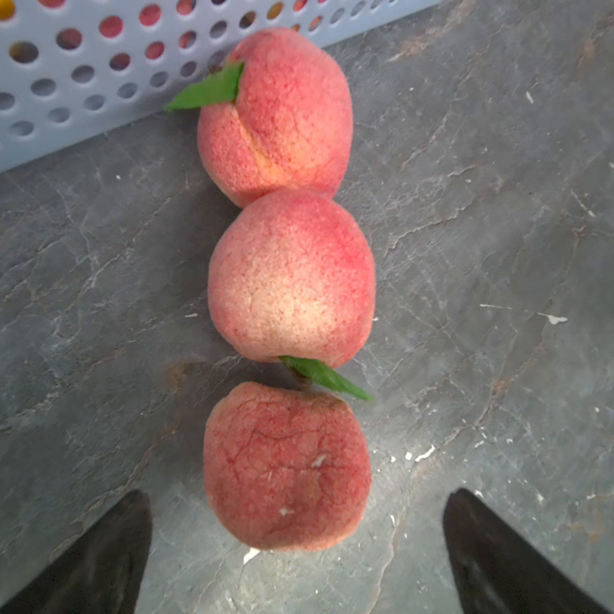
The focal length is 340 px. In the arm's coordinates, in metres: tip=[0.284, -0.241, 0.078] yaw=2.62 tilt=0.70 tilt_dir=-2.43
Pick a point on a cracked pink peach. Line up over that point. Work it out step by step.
Cracked pink peach: at (286, 459)
Going straight down, the gripper lands at: (277, 481)
Error right in the image: about 0.004 m
Error up in the image: about 0.006 m
Image right, in the arm's axes = (cos(yaw), sin(yaw)) = (cos(2.62), sin(2.62)) = (-0.867, 0.498)
Image up, in the arm's axes = (-sin(yaw), cos(yaw)) = (-0.498, -0.867)
Move = error right * image right + error up * image up = 0.004 * (-0.867, 0.498) + 0.006 * (-0.498, -0.867) = (-0.006, -0.003) m
Target = tip + move = (0.284, -0.241) + (-0.006, -0.003) = (0.278, -0.244) m
Length of the move = sqrt((-0.006)^2 + (-0.003)^2) = 0.007 m
Lined up before moving (within 0.02 m)? 0.007 < 0.02, so yes
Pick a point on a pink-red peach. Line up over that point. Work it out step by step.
Pink-red peach: at (290, 282)
Going straight down, the gripper lands at: (277, 481)
Error right in the image: about -0.001 m
Error up in the image: about 0.060 m
Image right, in the arm's axes = (cos(yaw), sin(yaw)) = (cos(2.62), sin(2.62)) = (-0.867, 0.498)
Image up, in the arm's axes = (-sin(yaw), cos(yaw)) = (-0.498, -0.867)
Move = error right * image right + error up * image up = -0.001 * (-0.867, 0.498) + 0.060 * (-0.498, -0.867) = (-0.029, -0.053) m
Target = tip + move = (0.284, -0.241) + (-0.029, -0.053) = (0.255, -0.294) m
Length of the move = sqrt((-0.029)^2 + (-0.053)^2) = 0.060 m
Lined up before moving (within 0.02 m)? 0.060 >= 0.02, so no
